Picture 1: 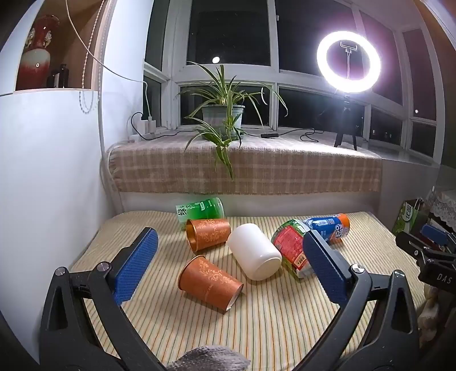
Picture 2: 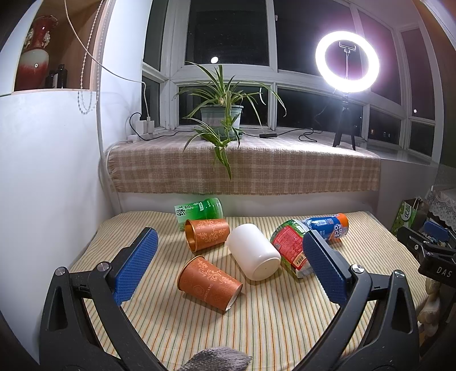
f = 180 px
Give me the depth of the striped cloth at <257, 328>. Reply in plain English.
The depth is 7.4 inches.
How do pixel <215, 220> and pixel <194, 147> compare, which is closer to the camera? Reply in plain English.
Pixel <215, 220> is nearer.
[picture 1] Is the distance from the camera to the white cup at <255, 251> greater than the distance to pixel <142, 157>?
No.
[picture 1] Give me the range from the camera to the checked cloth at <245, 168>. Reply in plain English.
The checked cloth at <245, 168> sits about 18.3 inches away.
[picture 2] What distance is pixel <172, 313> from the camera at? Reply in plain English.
It's roughly 8.1 inches from the lens.
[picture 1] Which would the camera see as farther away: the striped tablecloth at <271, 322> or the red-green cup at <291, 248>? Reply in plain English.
Looks like the red-green cup.
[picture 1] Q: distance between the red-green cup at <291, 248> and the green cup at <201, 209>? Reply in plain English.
approx 9.1 inches
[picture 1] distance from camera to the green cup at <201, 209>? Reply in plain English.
Close to 16.6 inches.
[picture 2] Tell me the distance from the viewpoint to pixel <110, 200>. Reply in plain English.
The depth is 19.4 inches.
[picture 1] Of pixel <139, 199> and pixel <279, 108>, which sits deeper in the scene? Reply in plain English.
Pixel <279, 108> is further.
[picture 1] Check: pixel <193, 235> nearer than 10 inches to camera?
No.
